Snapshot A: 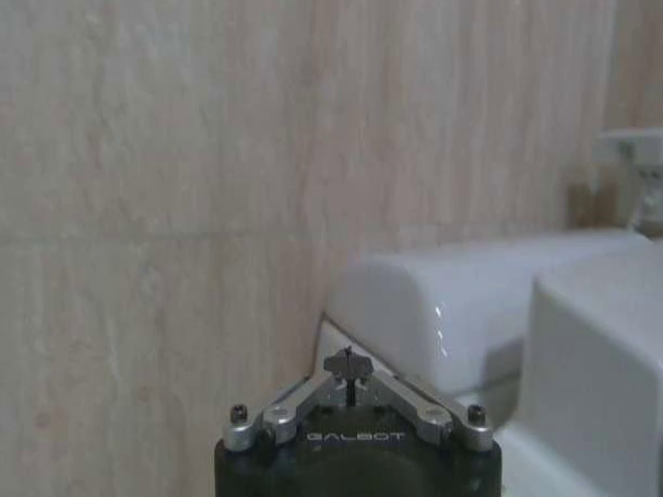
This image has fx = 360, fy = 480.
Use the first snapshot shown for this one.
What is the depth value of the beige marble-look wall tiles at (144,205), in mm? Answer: Around 296mm
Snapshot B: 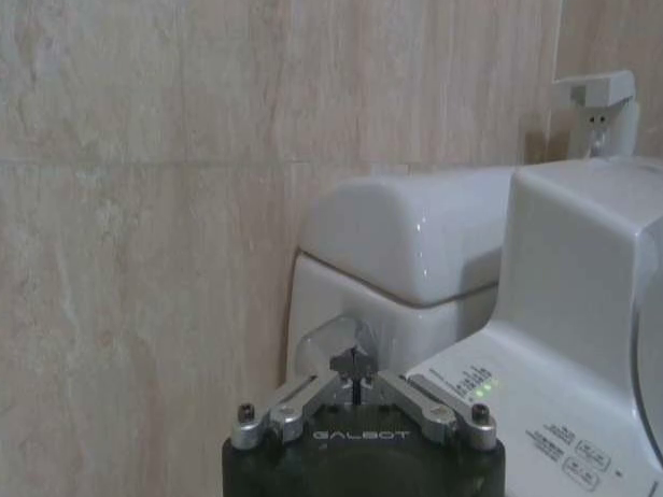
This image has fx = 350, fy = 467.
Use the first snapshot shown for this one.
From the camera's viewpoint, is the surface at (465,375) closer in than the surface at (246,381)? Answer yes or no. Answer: Yes
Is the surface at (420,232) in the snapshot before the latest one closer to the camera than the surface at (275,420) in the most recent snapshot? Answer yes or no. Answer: No
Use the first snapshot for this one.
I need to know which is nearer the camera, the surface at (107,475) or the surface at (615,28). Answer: The surface at (107,475)
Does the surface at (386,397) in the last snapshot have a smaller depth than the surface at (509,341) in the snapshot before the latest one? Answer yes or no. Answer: Yes
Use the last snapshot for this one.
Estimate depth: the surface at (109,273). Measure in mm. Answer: Around 279mm
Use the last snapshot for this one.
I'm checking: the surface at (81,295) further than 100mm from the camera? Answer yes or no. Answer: Yes
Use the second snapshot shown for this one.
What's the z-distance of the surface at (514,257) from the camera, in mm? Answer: Around 206mm
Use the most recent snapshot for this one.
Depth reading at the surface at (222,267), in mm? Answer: Around 333mm
